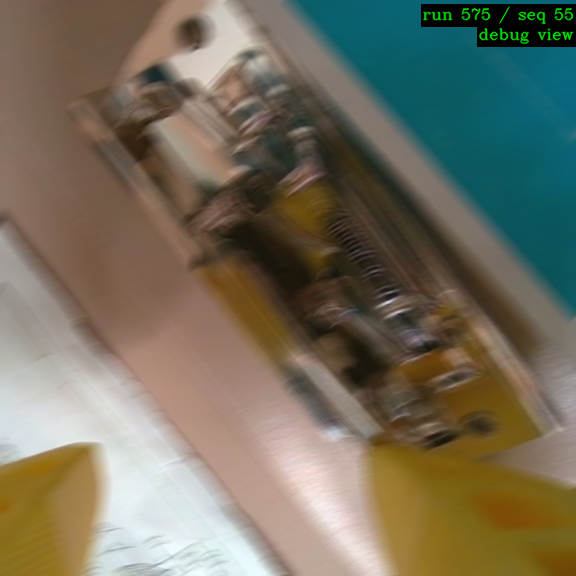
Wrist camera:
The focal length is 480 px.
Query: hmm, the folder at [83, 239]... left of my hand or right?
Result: Easy: left.
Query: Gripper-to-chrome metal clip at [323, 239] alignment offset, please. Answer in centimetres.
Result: Needs 1.5 cm right and 4.4 cm up to point at the chrome metal clip at [323, 239].
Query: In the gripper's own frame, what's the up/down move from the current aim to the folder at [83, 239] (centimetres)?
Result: Around 3.7 cm up, I think.
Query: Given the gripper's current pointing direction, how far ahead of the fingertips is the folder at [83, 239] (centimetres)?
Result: I'd say 3.0 cm.
